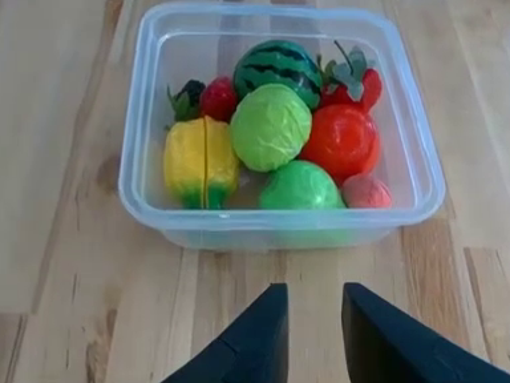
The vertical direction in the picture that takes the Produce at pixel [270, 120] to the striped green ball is up.
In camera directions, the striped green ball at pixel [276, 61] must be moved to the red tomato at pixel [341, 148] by 2 inches right, 2 inches down and 0 inches back.
